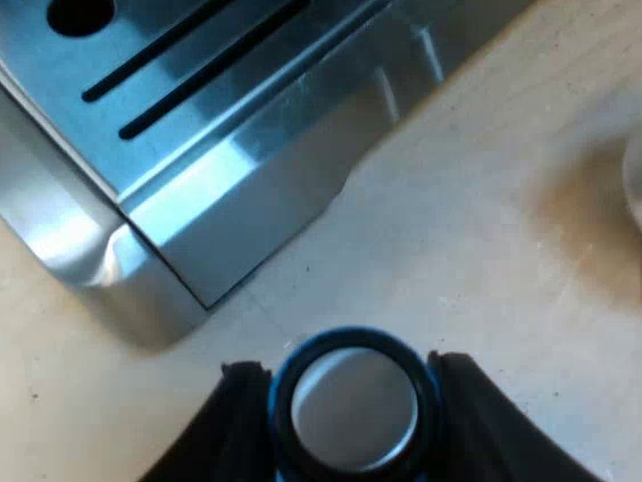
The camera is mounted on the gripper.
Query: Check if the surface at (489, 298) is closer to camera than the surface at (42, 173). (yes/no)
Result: no
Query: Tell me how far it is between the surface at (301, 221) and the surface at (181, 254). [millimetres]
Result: 44
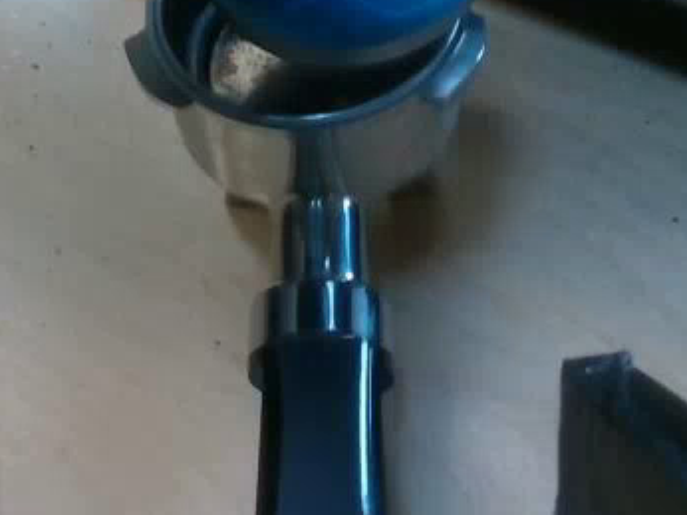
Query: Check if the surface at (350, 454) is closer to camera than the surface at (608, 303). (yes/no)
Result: yes
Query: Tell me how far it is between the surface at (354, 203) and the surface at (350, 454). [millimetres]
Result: 50
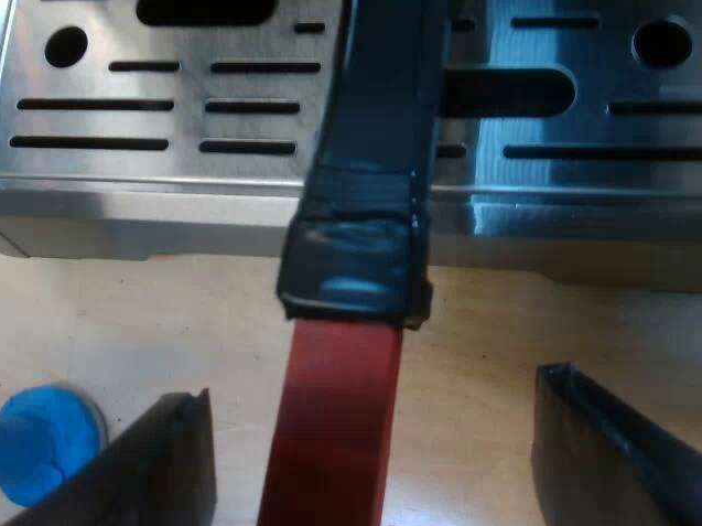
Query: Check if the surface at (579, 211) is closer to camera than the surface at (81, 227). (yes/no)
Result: yes
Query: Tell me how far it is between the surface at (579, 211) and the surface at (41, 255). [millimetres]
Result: 222
